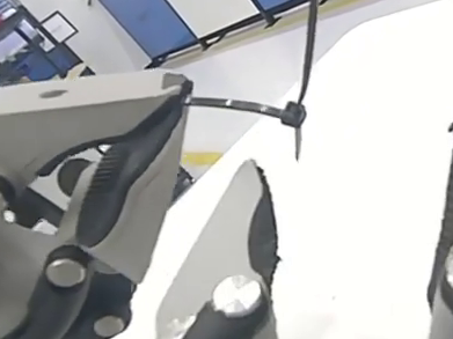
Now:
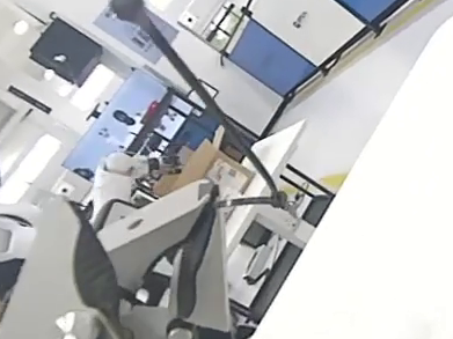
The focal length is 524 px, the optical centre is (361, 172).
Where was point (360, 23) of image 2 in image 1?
[255, 9]
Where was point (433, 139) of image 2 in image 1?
[347, 131]
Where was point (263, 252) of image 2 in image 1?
hidden
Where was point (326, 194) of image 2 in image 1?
[177, 172]
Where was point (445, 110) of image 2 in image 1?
[363, 106]
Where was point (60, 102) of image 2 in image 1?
out of view
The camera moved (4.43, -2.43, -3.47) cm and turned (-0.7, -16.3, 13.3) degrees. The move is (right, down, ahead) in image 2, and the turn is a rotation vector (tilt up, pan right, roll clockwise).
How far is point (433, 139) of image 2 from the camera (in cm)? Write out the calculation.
Match in image 1: (347, 131)
Lens distortion: small
Without the rotation = (347, 131) rotated by (0.7, 16.3, -13.3) degrees = (487, 110)
Parallax in x = 487 - 433 = 54 px
Pixels from centre = 487 - 361 = 126 px
Depth = (focal length * move right - pixels from centre * move ahead) / parallax = (524 * 4.43 - 126 * (-3.47)) / 54 = (2321.32 - (-437.22)) / 54 = 2758.54 / 54 = 51.1 cm
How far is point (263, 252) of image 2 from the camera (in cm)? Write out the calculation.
Match in image 1: hidden, so can't triangulate
Depth by eye ~ 304.8 cm
